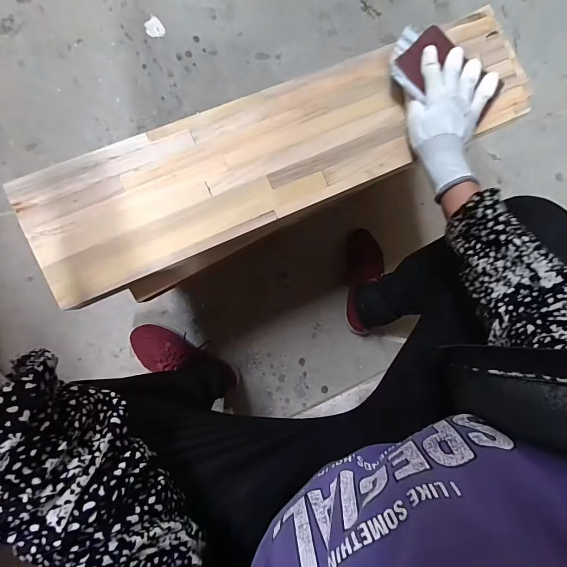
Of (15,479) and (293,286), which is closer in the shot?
(15,479)

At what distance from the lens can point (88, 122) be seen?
2.315 ft

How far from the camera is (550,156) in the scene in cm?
79.7

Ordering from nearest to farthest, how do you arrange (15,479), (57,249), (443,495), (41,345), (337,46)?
1. (443,495)
2. (15,479)
3. (57,249)
4. (41,345)
5. (337,46)

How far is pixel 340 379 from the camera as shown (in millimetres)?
714

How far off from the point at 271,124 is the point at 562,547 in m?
0.421

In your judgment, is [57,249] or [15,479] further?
[57,249]

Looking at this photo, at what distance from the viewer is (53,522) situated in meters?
0.214

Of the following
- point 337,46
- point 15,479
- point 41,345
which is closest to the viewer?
point 15,479

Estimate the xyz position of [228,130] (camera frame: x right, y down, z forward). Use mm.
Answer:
(-63, -179, 388)

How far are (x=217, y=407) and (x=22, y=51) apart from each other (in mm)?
830

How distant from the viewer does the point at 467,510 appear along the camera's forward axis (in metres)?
0.165

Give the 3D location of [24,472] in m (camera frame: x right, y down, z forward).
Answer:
(-0.164, 0.120, 0.218)

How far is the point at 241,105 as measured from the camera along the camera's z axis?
39.2cm

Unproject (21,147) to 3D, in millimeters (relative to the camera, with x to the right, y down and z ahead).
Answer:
(-523, -273, 688)

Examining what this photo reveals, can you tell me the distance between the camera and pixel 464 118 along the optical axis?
0.369 metres

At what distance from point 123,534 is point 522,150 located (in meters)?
1.029

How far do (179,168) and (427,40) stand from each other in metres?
0.353

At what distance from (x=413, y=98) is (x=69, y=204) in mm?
415

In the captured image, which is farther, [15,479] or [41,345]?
[41,345]

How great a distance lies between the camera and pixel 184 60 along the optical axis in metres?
0.726

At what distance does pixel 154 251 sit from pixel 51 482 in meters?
0.226

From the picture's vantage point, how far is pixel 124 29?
0.716m
